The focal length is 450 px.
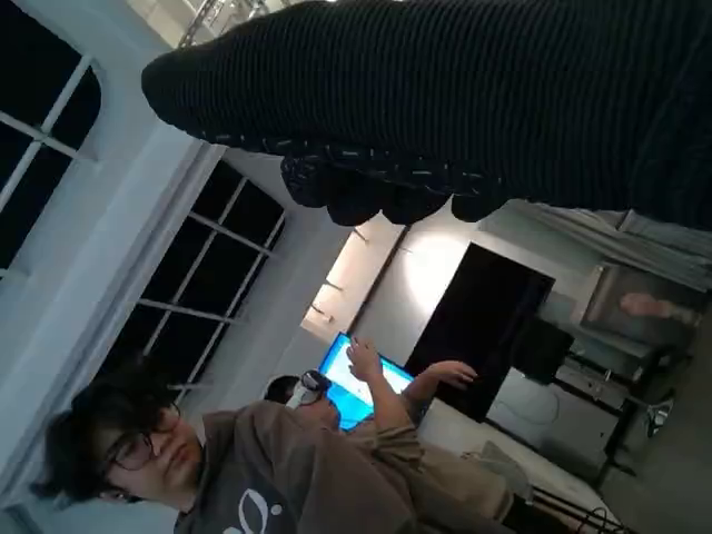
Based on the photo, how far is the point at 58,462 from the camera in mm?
620

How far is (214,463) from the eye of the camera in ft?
2.135

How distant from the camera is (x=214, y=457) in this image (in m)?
0.652

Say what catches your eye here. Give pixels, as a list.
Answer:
- person (224, 468)

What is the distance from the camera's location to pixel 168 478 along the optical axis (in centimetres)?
65.1
